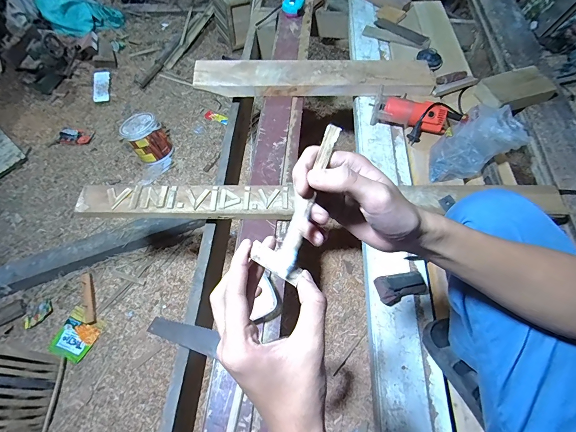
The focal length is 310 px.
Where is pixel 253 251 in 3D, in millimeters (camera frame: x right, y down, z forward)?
(-28, 28, 246)

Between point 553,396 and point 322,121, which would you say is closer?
point 553,396

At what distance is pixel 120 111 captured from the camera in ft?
6.05

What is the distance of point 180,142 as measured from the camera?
5.548 ft

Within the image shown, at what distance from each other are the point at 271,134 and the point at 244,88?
0.616 ft

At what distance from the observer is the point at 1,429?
0.93 m

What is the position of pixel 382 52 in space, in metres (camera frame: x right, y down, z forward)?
(0.338, -0.587, 1.111)

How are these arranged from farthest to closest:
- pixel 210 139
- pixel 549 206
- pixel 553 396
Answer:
pixel 210 139 → pixel 549 206 → pixel 553 396

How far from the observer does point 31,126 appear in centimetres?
173.7

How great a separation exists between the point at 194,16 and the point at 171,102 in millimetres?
784

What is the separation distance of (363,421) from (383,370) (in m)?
0.43

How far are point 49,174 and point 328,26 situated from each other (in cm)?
158.5

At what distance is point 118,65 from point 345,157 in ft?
7.71

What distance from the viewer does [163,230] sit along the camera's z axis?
1.39 m

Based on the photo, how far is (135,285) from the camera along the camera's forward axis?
129.6cm

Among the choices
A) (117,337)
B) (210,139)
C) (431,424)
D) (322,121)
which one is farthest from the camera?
(210,139)

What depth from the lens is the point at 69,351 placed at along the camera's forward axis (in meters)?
1.20

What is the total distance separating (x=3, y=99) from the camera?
178.5cm

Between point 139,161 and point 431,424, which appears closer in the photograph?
point 431,424

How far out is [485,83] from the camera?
0.94m

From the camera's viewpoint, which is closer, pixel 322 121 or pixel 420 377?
pixel 420 377

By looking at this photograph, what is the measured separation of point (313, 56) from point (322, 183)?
79.82 inches

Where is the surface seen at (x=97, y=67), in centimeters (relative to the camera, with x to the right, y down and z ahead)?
(-122.0, -95.5, 197.8)
